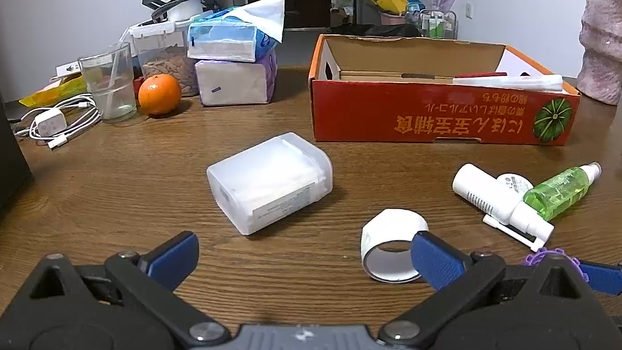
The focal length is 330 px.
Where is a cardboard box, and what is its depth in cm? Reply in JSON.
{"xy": [373, 88], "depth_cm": 31.2}
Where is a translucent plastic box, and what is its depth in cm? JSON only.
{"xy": [268, 181], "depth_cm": 24.0}
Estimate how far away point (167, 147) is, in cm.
36.3
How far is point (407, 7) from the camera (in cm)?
209.5
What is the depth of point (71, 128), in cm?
42.7
